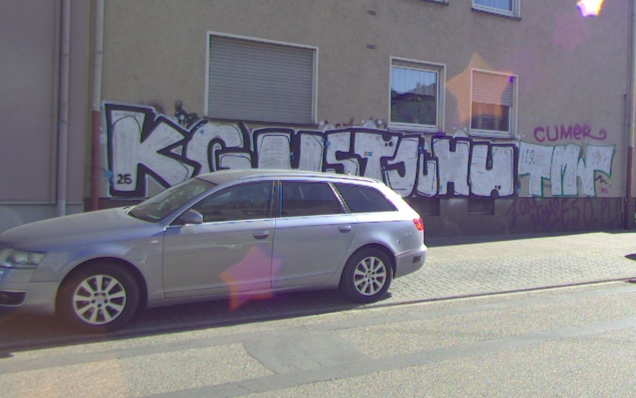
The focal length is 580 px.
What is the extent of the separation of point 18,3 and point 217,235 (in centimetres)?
563

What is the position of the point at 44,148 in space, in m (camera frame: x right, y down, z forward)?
(-4.11, -0.76, 9.41)

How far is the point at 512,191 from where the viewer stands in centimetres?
1327

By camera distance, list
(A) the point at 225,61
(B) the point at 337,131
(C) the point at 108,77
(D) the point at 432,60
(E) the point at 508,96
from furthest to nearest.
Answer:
(E) the point at 508,96, (D) the point at 432,60, (B) the point at 337,131, (A) the point at 225,61, (C) the point at 108,77

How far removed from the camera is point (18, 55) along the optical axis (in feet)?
30.2

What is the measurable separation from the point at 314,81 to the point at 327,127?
88cm

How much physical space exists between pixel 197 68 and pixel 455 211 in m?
6.17

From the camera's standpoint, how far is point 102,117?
982 cm

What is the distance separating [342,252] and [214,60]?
207 inches

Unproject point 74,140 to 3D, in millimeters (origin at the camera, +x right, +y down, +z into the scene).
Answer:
(-3770, -893, 9599)

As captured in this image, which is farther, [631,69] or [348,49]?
[631,69]

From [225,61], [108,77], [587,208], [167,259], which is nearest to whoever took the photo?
[167,259]

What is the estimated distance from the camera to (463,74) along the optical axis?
12.5m

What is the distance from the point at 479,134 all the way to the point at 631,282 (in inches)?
223

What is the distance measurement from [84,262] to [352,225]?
2770 millimetres

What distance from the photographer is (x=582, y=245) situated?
11.0 metres

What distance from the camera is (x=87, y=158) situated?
9.60 meters

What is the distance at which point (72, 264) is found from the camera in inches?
231

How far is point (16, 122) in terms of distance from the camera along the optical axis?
9268 millimetres

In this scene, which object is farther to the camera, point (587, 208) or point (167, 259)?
point (587, 208)

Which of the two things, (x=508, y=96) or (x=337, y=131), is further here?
(x=508, y=96)

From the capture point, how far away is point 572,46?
13797mm

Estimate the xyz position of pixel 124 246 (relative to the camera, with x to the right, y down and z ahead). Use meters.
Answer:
(-1.78, 0.41, 5.72)
